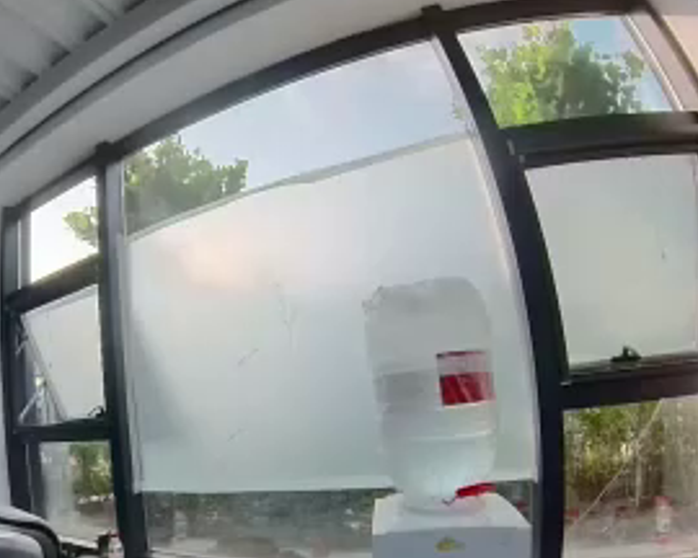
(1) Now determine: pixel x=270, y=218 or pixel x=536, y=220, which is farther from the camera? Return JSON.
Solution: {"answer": "pixel x=270, y=218"}
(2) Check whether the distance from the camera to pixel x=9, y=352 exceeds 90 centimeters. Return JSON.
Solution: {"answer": true}
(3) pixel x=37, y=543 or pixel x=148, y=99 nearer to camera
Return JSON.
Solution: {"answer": "pixel x=37, y=543"}
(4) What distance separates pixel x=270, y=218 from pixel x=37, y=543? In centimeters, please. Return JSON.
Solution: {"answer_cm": 167}
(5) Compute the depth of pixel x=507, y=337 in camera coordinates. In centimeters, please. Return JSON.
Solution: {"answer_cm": 141}
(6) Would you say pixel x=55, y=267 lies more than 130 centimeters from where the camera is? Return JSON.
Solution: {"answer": true}
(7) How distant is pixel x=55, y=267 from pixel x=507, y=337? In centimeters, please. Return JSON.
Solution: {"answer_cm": 228}
